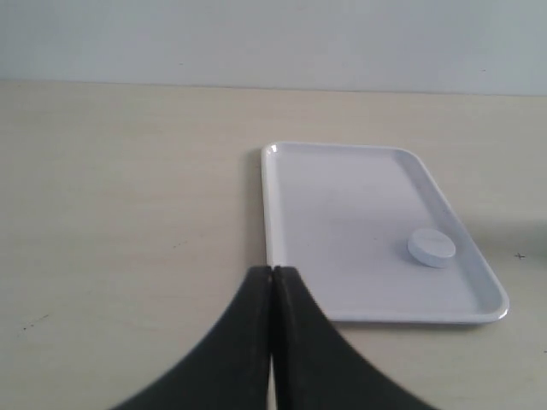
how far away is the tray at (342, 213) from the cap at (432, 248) Just about 89 millimeters.
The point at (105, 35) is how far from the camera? Roughly 573 millimeters from the viewpoint.
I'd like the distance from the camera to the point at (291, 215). I'd say 406 millimeters.
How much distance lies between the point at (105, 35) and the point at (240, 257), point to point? Close to 396 millimeters.
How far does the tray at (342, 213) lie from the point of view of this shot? About 417 millimeters.
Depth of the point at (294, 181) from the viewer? Maybe 455 millimeters.
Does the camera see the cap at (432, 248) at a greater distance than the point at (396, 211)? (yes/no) No
